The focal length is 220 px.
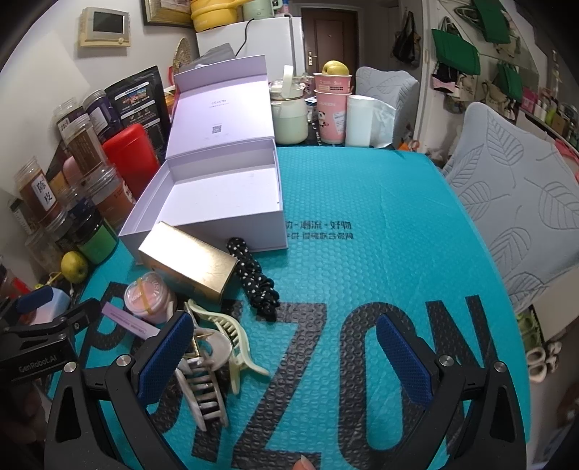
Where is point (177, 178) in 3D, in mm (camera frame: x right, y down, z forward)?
(-224, -143, 412)

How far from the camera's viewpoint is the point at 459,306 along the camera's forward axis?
0.636 ft

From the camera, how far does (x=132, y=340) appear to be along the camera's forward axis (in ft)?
0.651

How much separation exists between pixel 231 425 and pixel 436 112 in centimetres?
227.0

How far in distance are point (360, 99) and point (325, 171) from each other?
19.5cm

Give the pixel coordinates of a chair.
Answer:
(525, 203)

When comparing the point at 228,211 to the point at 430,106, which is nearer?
the point at 228,211

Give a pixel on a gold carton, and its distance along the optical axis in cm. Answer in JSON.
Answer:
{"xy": [188, 260], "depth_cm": 20.8}

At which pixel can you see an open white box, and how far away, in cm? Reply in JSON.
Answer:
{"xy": [217, 231], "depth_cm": 24.6}

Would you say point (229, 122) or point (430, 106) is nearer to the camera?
point (229, 122)

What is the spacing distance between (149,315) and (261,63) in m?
0.547

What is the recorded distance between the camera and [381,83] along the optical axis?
2.012 ft

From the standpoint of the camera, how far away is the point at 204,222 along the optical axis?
0.769ft

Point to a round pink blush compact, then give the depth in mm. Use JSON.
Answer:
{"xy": [148, 300], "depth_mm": 198}

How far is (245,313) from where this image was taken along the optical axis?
220 millimetres

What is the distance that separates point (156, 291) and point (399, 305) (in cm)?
25.9

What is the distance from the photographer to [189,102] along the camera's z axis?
407 millimetres

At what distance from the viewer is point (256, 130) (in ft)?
1.249

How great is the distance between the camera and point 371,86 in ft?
2.194

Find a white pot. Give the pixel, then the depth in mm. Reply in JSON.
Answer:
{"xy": [290, 112], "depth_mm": 427}

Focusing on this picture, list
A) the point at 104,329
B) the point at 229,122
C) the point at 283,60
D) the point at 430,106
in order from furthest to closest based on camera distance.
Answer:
the point at 430,106 → the point at 283,60 → the point at 229,122 → the point at 104,329

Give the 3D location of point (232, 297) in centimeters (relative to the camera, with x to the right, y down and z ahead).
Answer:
(-5.7, 5.5, 23.4)

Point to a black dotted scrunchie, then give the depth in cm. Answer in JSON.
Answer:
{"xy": [257, 278], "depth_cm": 22.3}
